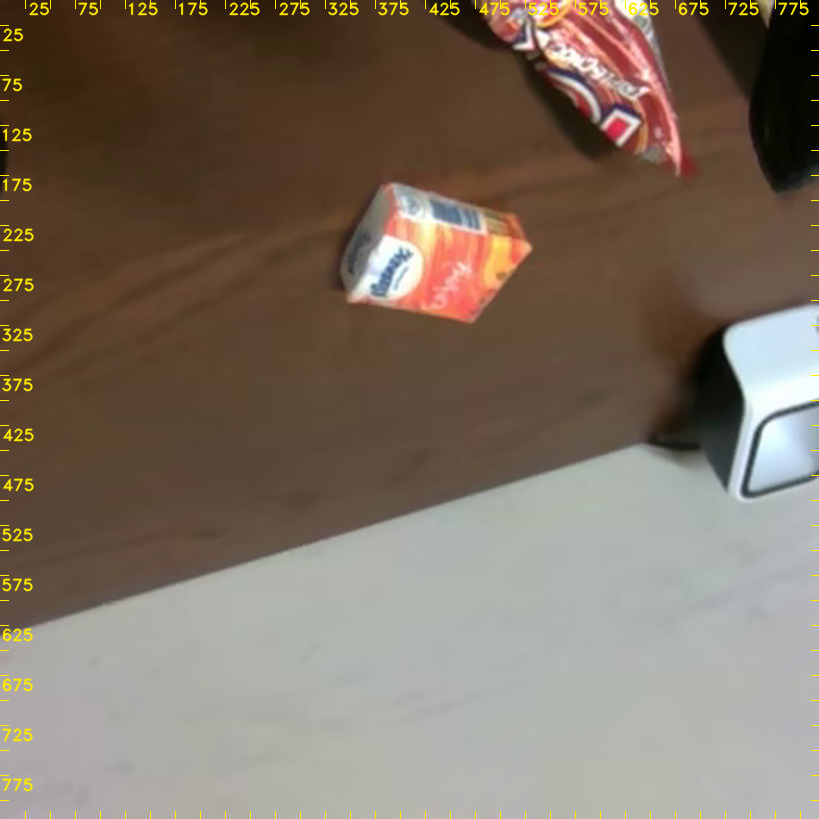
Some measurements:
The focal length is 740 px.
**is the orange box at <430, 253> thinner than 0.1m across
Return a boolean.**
True

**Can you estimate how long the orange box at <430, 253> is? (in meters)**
0.075m

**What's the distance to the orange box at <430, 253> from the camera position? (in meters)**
0.316m

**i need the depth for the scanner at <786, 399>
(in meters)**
0.467m

